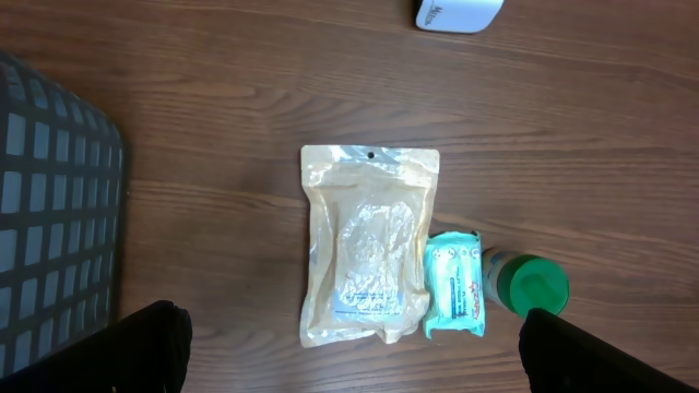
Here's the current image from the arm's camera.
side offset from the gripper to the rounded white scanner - right: 10.8 centimetres
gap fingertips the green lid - 33.5 centimetres
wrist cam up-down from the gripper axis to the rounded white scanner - up: 8.1 centimetres
